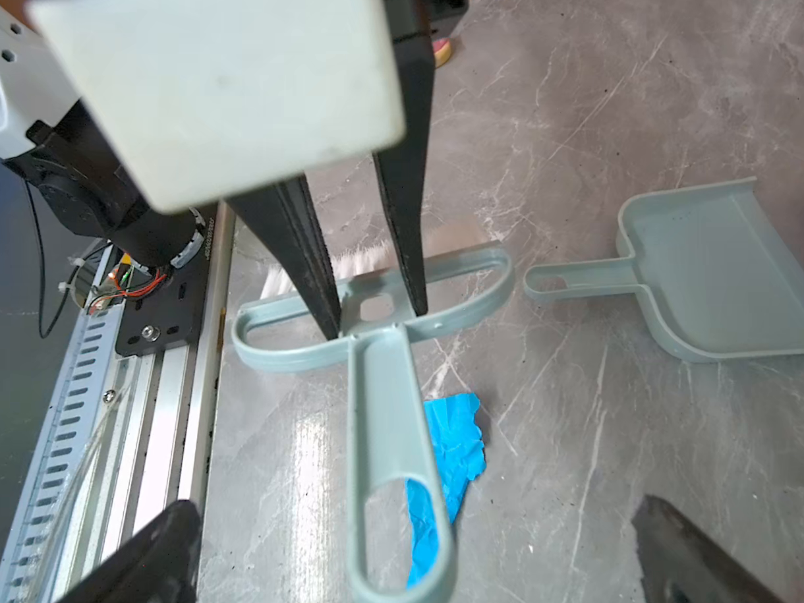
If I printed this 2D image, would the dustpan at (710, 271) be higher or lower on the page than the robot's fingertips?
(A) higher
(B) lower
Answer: A
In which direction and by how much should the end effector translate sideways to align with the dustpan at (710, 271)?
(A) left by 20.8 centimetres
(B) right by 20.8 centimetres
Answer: B
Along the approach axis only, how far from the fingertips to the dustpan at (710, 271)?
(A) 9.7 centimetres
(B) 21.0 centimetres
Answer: B
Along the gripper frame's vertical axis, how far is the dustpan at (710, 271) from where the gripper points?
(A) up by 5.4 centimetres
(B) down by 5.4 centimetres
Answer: B
